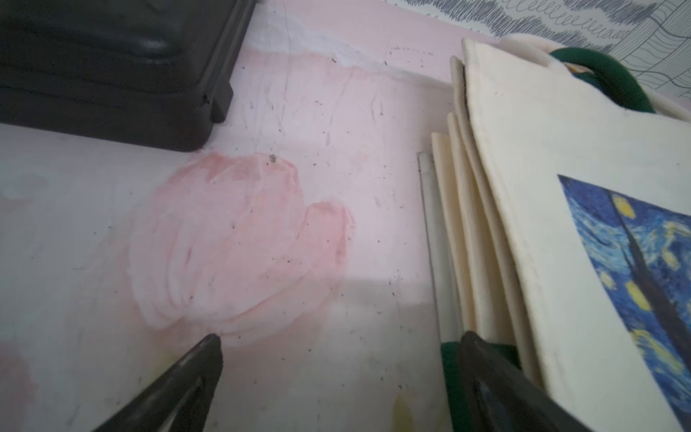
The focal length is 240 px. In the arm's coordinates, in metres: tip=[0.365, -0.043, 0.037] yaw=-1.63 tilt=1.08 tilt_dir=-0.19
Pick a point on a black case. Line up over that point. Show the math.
Black case: pixel (113, 69)
Going straight down, the gripper lands at: (331, 352)
Offset right in the image: about -0.100 m
Offset up in the image: about 0.086 m
Image right, in the arm's axes = (cos(yaw), sin(yaw)) = (cos(-1.63), sin(-1.63)) = (-0.059, -0.998)
Image up, in the arm's axes = (-sin(yaw), cos(yaw)) = (0.998, -0.059)
Move = offset right * image right + offset up * image up = -0.100 * (-0.059, -0.998) + 0.086 * (0.998, -0.059) = (0.092, 0.095) m
New position = tip + move = (0.365, -0.043) + (0.092, 0.095) = (0.457, 0.052) m
Length of the move = sqrt(0.092^2 + 0.095^2) = 0.132 m
Already lined up (within 0.02 m)? 0.132 >= 0.02, so no
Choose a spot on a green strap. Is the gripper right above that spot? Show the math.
Green strap: pixel (620, 86)
Going straight down, the gripper lands at: (331, 352)
Offset right in the image: about 0.301 m
Offset up in the image: about 0.234 m
Image right, in the arm's axes = (cos(yaw), sin(yaw)) = (cos(-1.63), sin(-1.63)) = (-0.059, -0.998)
Image up, in the arm's axes = (-sin(yaw), cos(yaw)) = (0.998, -0.059)
Move = offset right * image right + offset up * image up = 0.301 * (-0.059, -0.998) + 0.234 * (0.998, -0.059) = (0.216, -0.314) m
New position = tip + move = (0.365, -0.043) + (0.216, -0.314) = (0.581, -0.357) m
Length of the move = sqrt(0.216^2 + (-0.314)^2) = 0.381 m
Lined up (within 0.02 m)? 0.381 >= 0.02, so no
